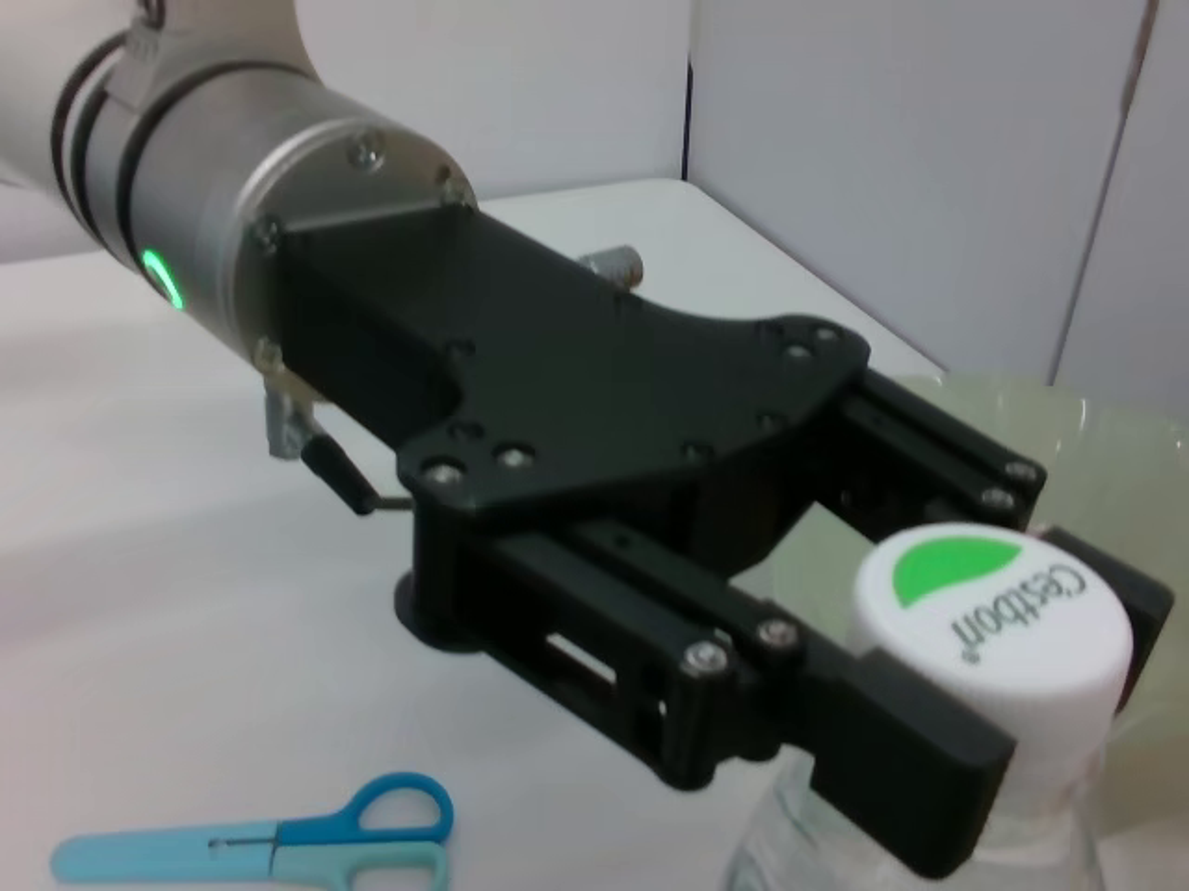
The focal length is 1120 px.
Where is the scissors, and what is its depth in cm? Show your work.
Location: (281, 852)
Opposite edges: (117, 831), (450, 831)
Apparent span = 450 − 117 = 333 px
Real span ≈ 10.6 cm
Distance from the camera = focal length × real span ÷ apparent span = 1120 × 10.6 ÷ 333 = 35.7 cm
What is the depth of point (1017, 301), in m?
0.561
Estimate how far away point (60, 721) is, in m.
0.400
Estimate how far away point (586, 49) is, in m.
0.798
